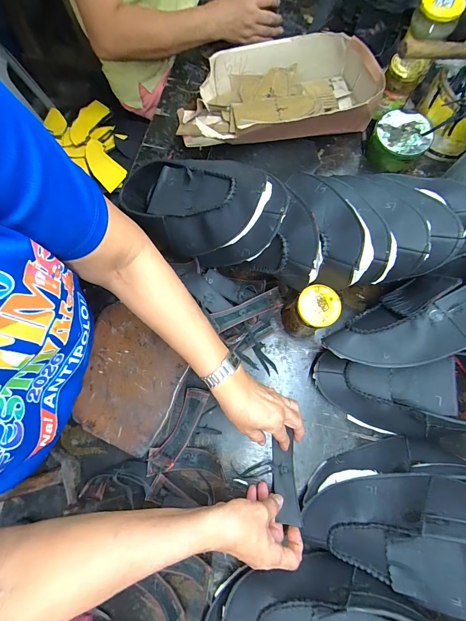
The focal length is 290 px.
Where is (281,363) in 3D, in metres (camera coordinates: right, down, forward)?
(0.080, 0.087, 0.476)

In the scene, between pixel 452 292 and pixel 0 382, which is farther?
pixel 452 292

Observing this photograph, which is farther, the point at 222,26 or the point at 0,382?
the point at 222,26

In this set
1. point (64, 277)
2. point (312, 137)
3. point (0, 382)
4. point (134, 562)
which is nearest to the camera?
point (0, 382)

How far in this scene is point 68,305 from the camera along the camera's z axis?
26.3cm

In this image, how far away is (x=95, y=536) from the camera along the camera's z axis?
293 millimetres

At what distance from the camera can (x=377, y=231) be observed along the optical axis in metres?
0.352

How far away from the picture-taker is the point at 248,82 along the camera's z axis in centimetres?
57.1

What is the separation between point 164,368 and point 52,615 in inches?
10.90

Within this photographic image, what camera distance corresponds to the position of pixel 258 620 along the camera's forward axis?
34.0cm

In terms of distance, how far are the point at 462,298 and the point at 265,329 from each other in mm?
271

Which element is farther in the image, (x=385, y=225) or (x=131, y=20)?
(x=131, y=20)

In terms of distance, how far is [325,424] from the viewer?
0.453m

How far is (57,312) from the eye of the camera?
0.246 meters

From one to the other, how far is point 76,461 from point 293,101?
0.714 meters

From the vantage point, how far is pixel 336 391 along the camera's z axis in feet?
1.441

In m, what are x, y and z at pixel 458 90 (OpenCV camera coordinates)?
(0.358, -0.349, 0.456)

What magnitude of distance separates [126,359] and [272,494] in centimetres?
30.0

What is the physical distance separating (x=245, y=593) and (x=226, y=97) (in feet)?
2.676

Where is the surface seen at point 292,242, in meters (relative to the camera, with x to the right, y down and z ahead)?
(0.075, -0.086, 0.360)

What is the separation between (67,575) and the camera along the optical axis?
0.866ft

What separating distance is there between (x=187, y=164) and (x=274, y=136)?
18.4 centimetres

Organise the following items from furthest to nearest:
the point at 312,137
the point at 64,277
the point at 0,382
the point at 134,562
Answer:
the point at 312,137
the point at 134,562
the point at 64,277
the point at 0,382
